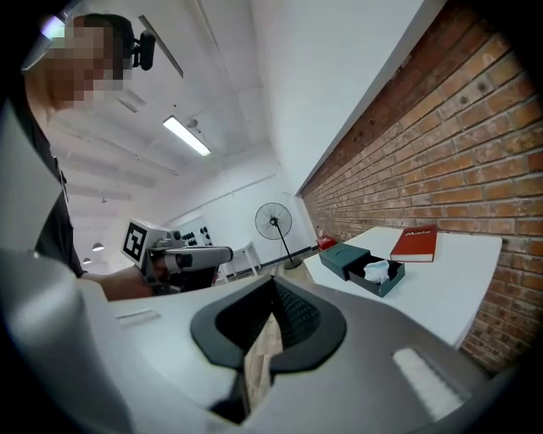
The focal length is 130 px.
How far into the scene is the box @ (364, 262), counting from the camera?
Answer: 0.45 meters
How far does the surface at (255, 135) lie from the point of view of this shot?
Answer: 2.88 meters
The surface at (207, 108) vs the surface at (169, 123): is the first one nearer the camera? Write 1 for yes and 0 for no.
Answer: 0
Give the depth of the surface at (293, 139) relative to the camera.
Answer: 1.46 meters
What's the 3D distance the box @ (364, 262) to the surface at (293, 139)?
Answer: 1.53 meters
